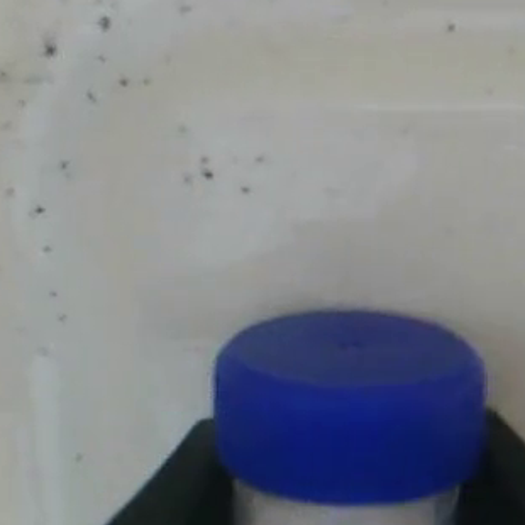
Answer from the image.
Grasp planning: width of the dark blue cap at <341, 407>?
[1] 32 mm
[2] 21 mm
1
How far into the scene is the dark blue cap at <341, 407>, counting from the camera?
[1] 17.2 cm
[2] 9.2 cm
2
